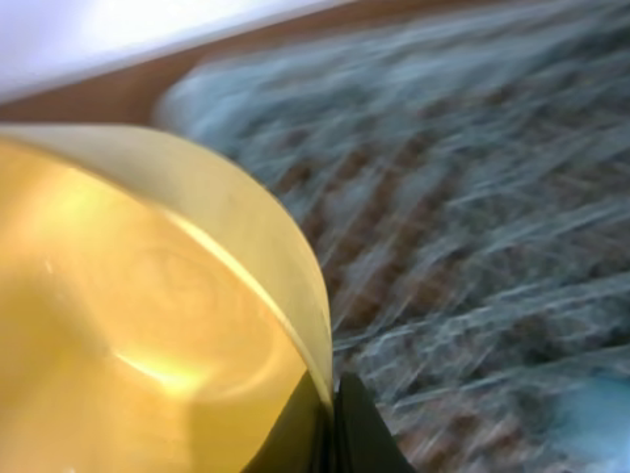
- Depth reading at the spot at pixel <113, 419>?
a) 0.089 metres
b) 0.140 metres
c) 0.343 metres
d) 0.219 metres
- b)
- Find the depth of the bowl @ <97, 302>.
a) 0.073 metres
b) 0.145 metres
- b)
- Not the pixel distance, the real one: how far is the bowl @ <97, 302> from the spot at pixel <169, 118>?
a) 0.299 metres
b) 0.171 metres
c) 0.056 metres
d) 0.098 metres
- a)
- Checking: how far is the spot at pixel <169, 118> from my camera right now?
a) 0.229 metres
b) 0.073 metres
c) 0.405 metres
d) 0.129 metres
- c)
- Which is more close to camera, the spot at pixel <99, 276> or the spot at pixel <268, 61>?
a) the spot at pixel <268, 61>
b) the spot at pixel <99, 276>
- b)
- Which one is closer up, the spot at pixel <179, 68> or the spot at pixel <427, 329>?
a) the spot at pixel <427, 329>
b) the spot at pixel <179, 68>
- a)
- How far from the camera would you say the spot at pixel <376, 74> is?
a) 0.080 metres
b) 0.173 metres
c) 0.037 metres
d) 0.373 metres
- d)
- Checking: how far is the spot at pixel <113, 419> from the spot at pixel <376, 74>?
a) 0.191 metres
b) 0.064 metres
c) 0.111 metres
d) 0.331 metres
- d)
